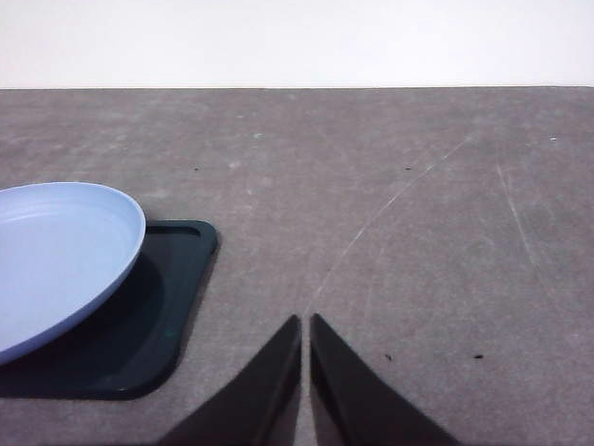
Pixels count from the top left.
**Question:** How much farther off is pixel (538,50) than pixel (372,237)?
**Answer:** Looks like 30.2 cm.

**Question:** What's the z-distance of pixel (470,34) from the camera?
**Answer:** Estimated at 65.1 cm.

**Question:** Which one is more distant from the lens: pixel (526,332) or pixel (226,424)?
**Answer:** pixel (526,332)

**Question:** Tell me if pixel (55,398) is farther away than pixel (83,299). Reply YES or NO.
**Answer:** NO

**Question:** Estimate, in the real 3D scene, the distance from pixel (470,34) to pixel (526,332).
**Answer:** Approximately 53.1 cm.

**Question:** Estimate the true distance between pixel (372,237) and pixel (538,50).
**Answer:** Around 51.0 cm.

